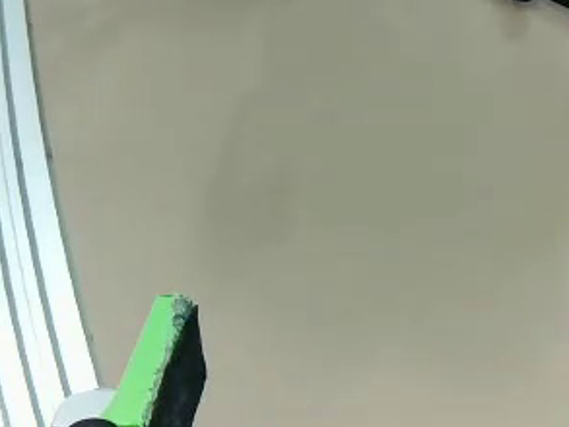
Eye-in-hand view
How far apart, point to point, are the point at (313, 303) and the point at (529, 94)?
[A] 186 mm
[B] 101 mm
[A] 186 mm
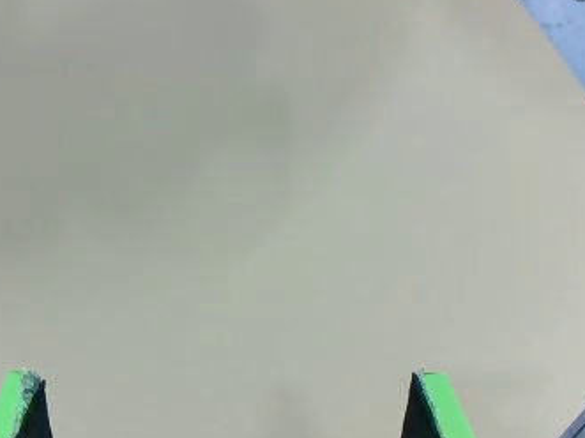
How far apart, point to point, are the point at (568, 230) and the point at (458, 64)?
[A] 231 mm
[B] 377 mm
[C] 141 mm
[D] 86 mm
[C] 141 mm
